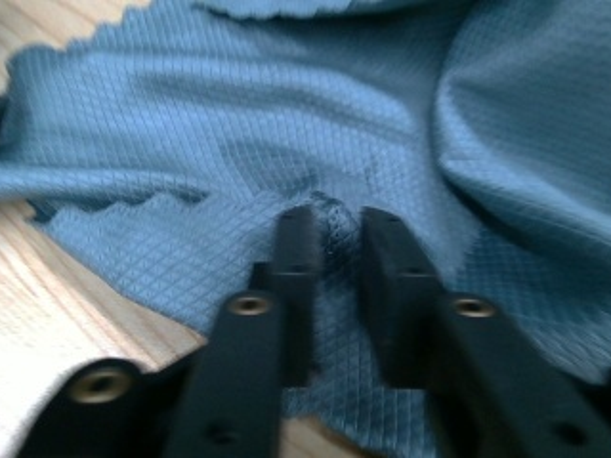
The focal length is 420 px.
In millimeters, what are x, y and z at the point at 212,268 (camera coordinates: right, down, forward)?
(-22, 9, 98)

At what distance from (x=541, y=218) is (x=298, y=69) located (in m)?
0.089

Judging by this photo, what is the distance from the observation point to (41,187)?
108mm

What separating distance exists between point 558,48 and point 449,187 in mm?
42

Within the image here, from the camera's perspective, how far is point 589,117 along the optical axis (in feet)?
0.326

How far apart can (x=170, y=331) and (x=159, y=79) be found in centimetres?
8.3

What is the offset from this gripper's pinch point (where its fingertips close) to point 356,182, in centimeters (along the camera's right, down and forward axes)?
(0.6, -2.2, 0.6)

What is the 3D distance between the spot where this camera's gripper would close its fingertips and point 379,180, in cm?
2.8

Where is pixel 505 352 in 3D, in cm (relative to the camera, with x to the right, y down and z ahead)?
(3.0, 1.8, 6.2)

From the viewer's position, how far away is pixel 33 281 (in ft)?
0.396

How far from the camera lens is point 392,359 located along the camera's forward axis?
7.8 cm

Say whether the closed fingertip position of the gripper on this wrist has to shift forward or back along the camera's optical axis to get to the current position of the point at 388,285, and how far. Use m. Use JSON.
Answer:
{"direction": "back", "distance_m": 0.035}

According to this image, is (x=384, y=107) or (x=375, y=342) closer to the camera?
(x=375, y=342)

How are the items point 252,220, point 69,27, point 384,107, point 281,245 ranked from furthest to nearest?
point 69,27 > point 384,107 > point 252,220 > point 281,245

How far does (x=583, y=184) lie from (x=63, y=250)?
147 mm

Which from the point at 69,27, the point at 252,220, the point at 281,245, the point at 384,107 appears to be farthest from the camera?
the point at 69,27

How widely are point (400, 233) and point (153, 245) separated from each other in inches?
2.30

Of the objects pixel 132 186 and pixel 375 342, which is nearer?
pixel 375 342

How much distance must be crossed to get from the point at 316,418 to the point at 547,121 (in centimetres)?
9.3

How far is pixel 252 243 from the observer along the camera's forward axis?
0.333 ft

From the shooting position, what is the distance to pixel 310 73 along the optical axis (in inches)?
5.52

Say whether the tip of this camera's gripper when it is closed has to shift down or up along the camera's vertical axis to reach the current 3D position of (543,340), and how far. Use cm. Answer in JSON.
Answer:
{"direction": "down", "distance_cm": 1.9}

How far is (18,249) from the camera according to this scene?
125 mm

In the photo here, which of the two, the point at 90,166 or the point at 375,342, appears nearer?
the point at 375,342

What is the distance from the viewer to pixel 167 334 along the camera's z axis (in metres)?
0.110

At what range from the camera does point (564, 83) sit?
9.8 centimetres

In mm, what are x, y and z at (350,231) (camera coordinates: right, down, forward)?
(11, 1, 104)
